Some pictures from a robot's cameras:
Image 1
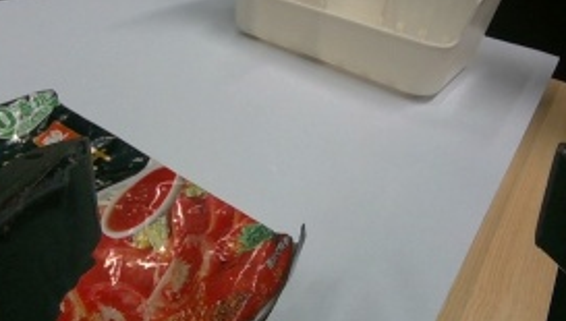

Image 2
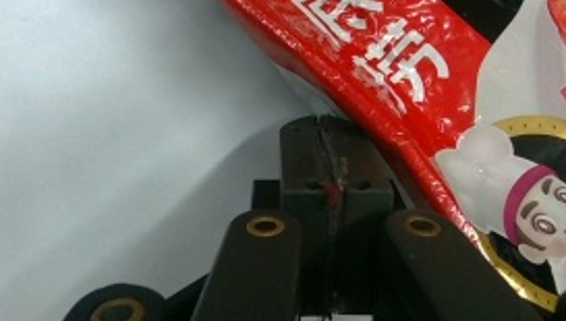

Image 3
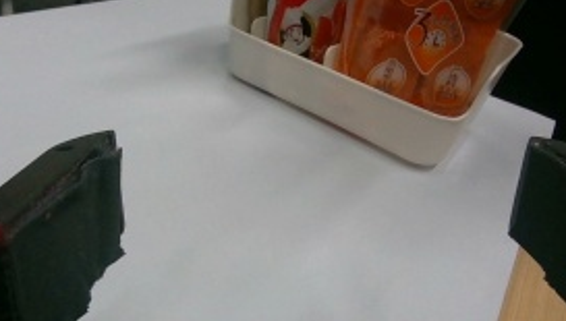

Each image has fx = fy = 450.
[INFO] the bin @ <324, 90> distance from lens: 36.9 cm
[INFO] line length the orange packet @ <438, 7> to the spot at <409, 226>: 15.6 cm
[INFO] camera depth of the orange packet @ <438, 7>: 31.7 cm
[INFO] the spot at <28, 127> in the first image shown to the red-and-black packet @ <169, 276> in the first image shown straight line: 13.7 cm
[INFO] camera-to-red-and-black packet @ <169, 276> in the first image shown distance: 18.2 cm
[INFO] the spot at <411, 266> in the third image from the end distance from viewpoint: 23.2 cm
